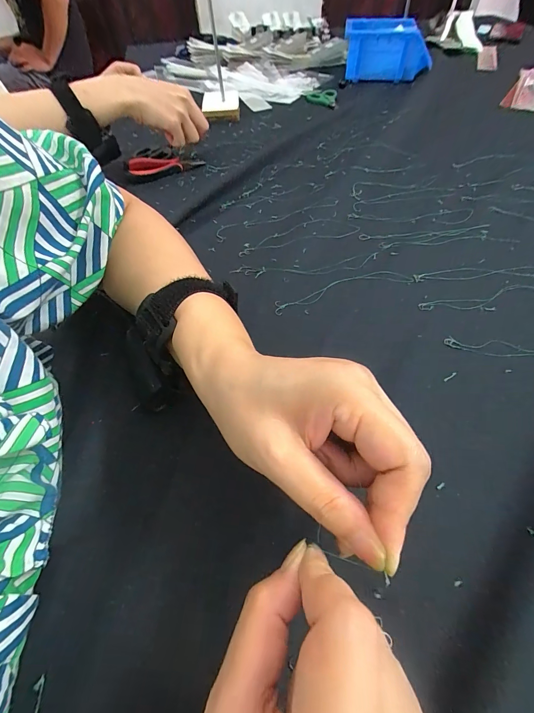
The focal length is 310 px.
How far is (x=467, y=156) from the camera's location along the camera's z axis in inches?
18.03

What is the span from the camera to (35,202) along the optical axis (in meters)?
0.191

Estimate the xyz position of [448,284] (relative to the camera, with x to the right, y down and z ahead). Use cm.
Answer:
(18.9, -7.5, 32.1)

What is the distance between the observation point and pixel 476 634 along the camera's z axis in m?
0.168

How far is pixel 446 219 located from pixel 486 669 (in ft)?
1.353

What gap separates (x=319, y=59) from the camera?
2.365ft

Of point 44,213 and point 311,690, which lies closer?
point 311,690

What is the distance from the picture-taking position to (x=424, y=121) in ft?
1.662

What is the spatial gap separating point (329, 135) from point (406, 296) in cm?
37.6

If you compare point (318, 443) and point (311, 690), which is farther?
point (318, 443)

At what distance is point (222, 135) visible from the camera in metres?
0.540

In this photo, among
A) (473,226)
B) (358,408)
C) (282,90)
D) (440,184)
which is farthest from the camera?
(282,90)

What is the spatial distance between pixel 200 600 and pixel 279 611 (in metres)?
0.112

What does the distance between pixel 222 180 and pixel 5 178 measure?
0.325m

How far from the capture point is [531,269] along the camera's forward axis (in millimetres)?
328

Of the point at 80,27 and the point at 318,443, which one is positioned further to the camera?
the point at 80,27

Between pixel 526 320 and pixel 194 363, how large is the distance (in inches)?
12.16

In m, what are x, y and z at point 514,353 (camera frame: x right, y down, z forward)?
(0.218, -0.002, 0.270)

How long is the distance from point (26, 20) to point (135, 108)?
168.1 centimetres

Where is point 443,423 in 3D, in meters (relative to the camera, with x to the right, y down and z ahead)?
(0.137, 0.052, 0.239)

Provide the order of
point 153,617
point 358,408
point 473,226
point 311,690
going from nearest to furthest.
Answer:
1. point 311,690
2. point 358,408
3. point 153,617
4. point 473,226

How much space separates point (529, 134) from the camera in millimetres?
512

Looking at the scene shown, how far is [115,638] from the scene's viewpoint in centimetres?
18.1
